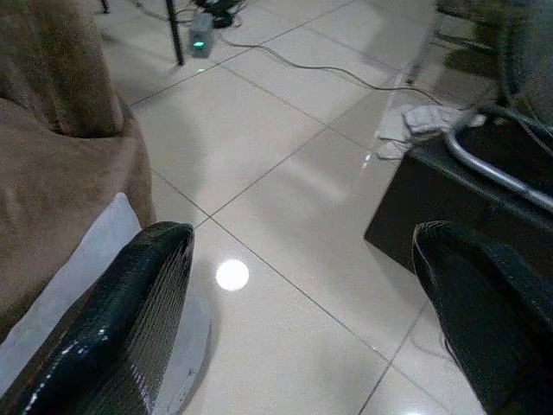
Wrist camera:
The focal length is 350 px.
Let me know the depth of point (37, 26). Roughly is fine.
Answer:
18 inches
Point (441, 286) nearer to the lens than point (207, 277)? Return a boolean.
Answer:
true
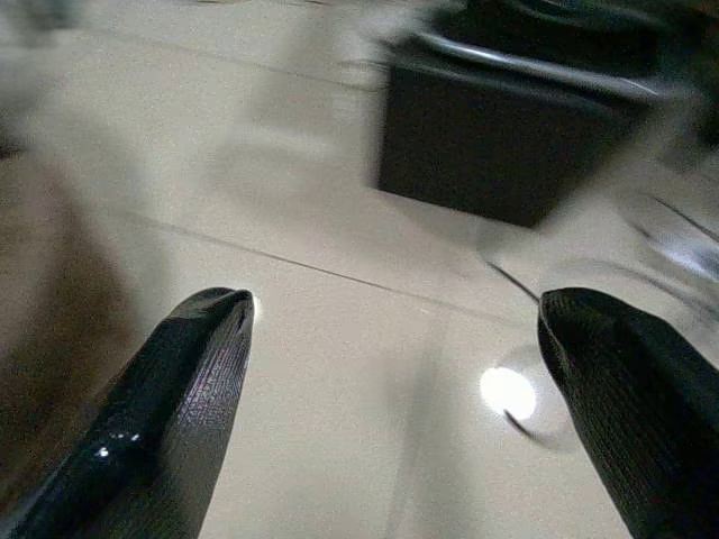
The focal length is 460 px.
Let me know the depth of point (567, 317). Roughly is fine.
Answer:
4 inches
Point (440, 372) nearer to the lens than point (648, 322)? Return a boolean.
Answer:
false
